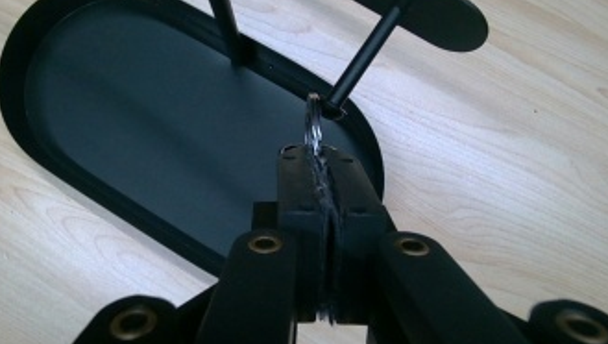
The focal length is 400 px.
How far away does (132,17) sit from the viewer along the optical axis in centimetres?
31.1

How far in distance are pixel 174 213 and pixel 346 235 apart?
0.240 m

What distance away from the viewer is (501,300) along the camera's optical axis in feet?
0.972

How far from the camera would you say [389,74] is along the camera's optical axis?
315 millimetres

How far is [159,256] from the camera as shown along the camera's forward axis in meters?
0.292

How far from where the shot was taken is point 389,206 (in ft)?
0.990

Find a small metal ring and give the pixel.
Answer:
[315,132]

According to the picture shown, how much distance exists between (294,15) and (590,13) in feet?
0.767

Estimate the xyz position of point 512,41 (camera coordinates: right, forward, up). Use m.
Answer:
(0.163, 0.322, 0.102)

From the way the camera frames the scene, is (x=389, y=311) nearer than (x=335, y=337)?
Yes

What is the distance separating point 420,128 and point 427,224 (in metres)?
0.072

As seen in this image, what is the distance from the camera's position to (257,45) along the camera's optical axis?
296 millimetres

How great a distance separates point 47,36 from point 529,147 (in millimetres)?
382

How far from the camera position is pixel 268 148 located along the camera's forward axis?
0.991 feet

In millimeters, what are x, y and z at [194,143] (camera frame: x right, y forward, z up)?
(-83, 302, 22)

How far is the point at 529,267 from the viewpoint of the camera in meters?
0.300

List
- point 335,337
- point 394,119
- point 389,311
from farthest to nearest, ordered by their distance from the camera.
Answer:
point 394,119
point 335,337
point 389,311

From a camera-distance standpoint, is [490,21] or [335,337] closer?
[335,337]
